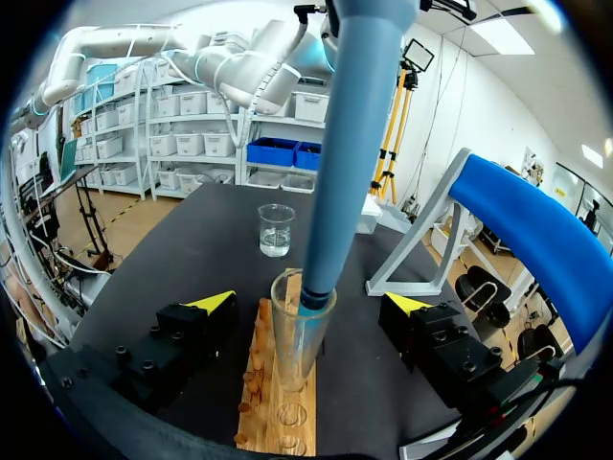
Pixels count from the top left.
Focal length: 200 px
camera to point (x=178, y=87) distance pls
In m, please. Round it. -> 1.6 metres or so.
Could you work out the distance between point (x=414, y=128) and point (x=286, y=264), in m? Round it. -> ~2.4 metres
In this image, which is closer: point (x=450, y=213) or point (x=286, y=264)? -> Point (x=286, y=264) is the nearer one.
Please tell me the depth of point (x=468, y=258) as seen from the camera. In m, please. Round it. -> I'd say 1.9 metres.
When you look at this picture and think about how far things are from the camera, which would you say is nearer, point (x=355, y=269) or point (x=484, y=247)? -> The nearer one is point (x=355, y=269).
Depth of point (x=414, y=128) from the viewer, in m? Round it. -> Approximately 2.0 metres.
